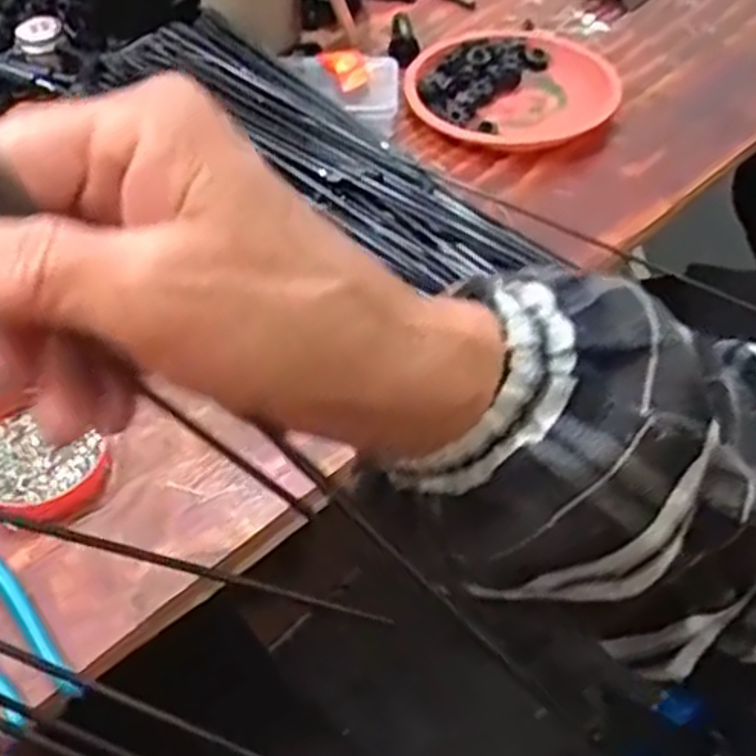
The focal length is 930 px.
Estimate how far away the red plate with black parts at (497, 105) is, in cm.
70.4
